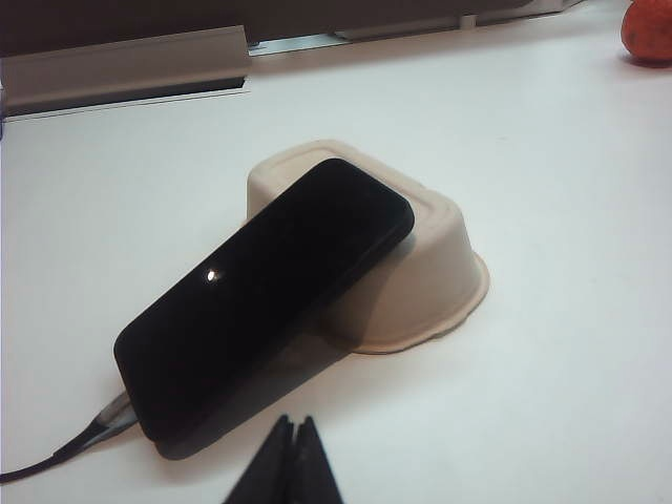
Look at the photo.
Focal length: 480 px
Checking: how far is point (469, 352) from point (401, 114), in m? The distance is about 0.325 metres.
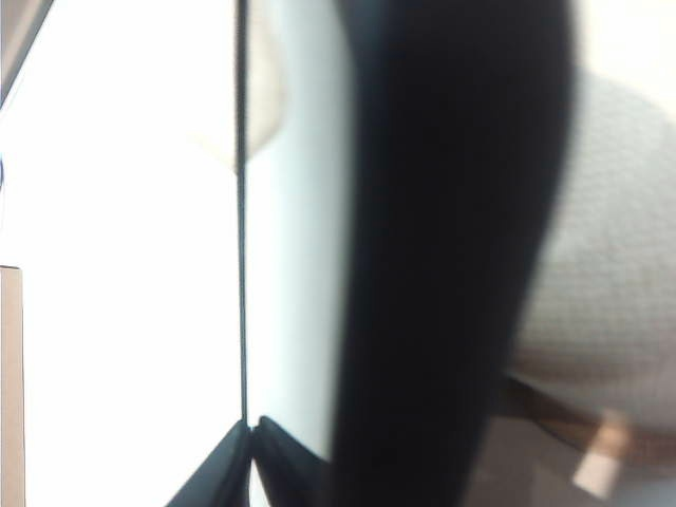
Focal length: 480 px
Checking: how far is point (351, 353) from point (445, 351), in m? The distance is about 0.033 metres.
